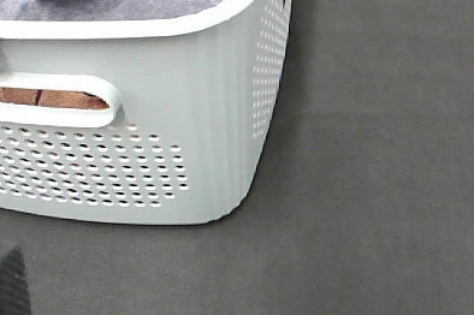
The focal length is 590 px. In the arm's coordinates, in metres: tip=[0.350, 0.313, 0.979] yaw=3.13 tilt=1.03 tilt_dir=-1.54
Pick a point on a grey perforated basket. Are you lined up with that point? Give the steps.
Grey perforated basket: at (165, 143)
Where the gripper would land if lowered straight down: below the picture
Gap right in the picture ≈ -0.057 m
Gap up in the picture ≈ 0.145 m
Picture right, in the arm's axes = (cos(yaw), sin(yaw)) = (cos(3.13), sin(3.13)) = (-1.000, 0.012)
Picture up, in the arm's axes = (-sin(yaw), cos(yaw)) = (-0.012, -1.000)
Move = gap right × picture right + gap up × picture up = -0.057 × (-1.000, 0.012) + 0.145 × (-0.012, -1.000) = (0.055, -0.146) m
New position = tip + move = (0.350, 0.313) + (0.055, -0.146) = (0.405, 0.167) m
Distance to move = √(0.055² + (-0.146)²) = 0.156 m
Lined up (within 0.02 m)? 0.156 ≥ 0.02, so no
